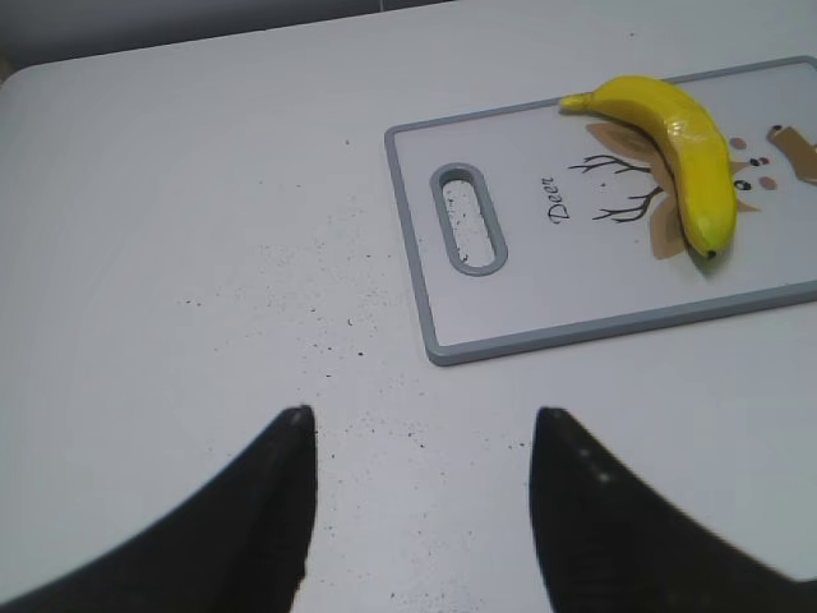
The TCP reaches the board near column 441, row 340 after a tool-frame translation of 1.4 cm to the right, 8.8 cm down and 23.8 cm forward.
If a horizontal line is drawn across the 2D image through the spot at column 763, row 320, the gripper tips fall below it.
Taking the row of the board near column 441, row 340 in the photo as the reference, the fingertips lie below it.
